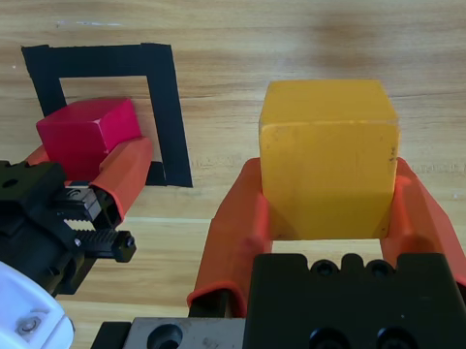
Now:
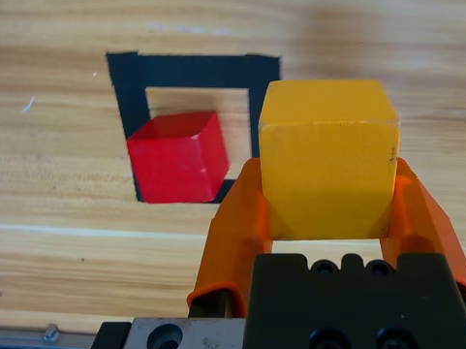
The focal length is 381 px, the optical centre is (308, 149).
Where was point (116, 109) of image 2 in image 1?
[36, 98]
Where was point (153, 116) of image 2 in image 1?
[68, 104]
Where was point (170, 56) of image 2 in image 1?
[77, 48]
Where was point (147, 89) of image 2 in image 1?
[61, 79]
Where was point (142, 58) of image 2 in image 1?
[53, 50]
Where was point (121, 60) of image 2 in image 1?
[35, 53]
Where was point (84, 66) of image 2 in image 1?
[4, 59]
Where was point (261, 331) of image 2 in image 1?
on the gripper
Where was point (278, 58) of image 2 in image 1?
[170, 45]
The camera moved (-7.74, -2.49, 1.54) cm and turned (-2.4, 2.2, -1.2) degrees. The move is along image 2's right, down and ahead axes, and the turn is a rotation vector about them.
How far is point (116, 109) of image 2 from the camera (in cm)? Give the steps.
In image 1: (36, 98)
Lens distortion: small
With the camera's turn undone = (36, 98) rotated by (2.4, -2.2, 1.2) degrees = (13, 74)
Parallax in x = 13 - 116 = -103 px
Pixels from centre = 13 - 308 = -295 px
Depth = (focal length * move right - pixels from centre * move ahead) / parallax = (381 * (-7.74) - (-295) * 1.54) / (-103) = (-2948.94 - (-454.3)) / (-103) = -2494.64 / (-103) = 24.2 cm
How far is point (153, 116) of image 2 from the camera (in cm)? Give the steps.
In image 1: (68, 104)
Lens distortion: small
With the camera's turn undone = (68, 104) rotated by (2.4, -2.2, 1.2) degrees = (47, 81)
Parallax in x = 47 - 153 = -106 px
Pixels from centre = 47 - 308 = -261 px
Depth = (focal length * move right - pixels from centre * move ahead) / parallax = (381 * (-7.74) - (-261) * 1.54) / (-106) = (-2948.94 - (-401.94)) / (-106) = -2547 / (-106) = 24.0 cm
